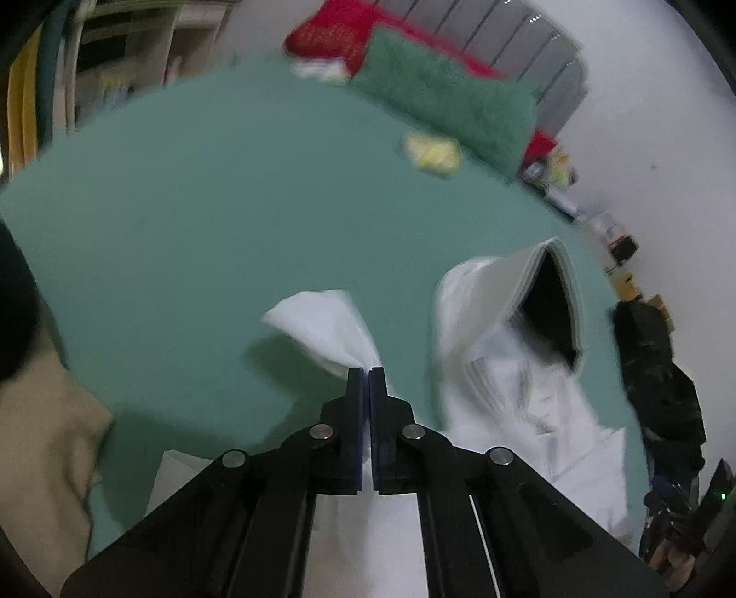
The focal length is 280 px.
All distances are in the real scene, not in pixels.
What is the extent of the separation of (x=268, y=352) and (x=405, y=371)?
102mm

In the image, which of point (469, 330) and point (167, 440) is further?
point (469, 330)

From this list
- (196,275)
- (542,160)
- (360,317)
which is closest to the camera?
(196,275)

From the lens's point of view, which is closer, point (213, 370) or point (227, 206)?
point (213, 370)

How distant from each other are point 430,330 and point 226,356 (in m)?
0.168

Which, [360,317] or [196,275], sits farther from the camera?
[360,317]

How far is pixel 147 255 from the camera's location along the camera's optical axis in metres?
0.169

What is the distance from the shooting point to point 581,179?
1.424 m

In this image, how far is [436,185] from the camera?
1.504 ft

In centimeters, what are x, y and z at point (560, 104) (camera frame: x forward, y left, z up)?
(103.4, -111.0, 111.5)

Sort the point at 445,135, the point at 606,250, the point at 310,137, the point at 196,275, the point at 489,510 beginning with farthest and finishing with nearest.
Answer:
the point at 606,250, the point at 445,135, the point at 310,137, the point at 196,275, the point at 489,510

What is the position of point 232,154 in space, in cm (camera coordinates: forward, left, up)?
(28.1, 15.9, 17.4)

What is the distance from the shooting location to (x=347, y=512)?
0.130 m

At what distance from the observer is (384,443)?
7.7cm

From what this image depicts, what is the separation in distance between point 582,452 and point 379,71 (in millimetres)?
1073

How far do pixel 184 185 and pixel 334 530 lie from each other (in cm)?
31.0

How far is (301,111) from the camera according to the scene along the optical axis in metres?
0.443

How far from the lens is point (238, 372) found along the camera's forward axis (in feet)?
0.519

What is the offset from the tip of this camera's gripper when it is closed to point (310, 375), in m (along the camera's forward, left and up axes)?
(0.047, 0.036, -0.014)

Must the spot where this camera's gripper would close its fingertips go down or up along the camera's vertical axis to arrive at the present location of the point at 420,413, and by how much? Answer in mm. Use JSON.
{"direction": "down", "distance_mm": 48}

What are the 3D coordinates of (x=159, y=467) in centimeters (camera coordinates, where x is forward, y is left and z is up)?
(10.2, 11.1, -9.0)

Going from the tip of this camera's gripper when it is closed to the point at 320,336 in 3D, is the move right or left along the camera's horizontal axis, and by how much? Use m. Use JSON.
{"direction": "left", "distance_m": 0.024}

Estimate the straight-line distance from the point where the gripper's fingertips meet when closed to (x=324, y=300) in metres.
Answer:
0.054

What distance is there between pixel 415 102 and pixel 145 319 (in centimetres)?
89.1

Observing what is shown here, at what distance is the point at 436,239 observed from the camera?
34.1 cm

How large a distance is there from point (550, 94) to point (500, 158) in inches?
38.12

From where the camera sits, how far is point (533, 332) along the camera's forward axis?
0.289m
